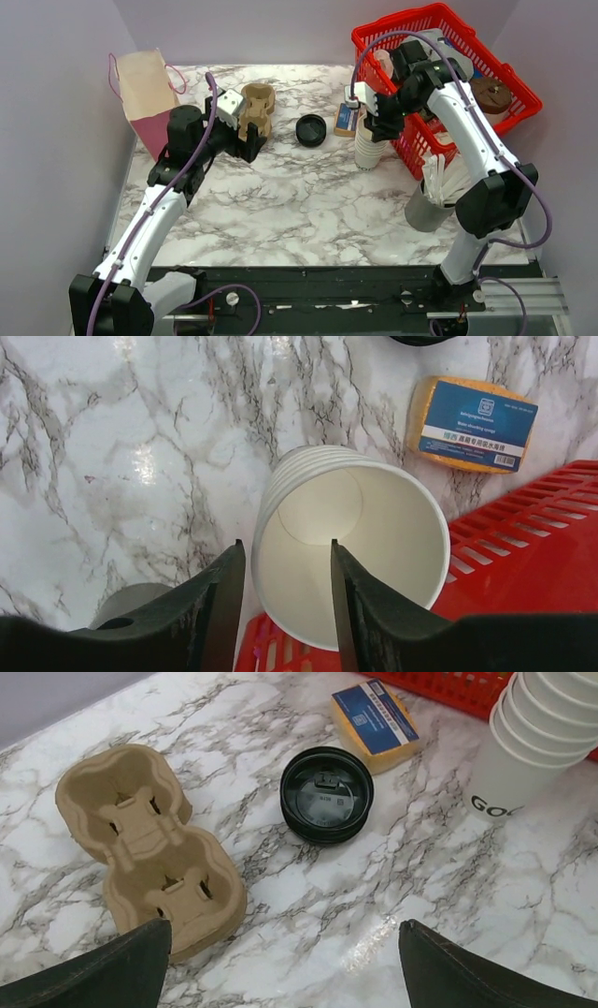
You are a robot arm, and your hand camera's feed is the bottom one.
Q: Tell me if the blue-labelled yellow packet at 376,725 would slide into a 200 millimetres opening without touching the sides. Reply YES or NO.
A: YES
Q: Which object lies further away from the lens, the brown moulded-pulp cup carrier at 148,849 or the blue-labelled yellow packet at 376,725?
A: That's the blue-labelled yellow packet.
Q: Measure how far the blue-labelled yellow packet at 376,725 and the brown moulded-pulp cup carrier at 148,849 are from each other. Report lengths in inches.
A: I get 11.0 inches.
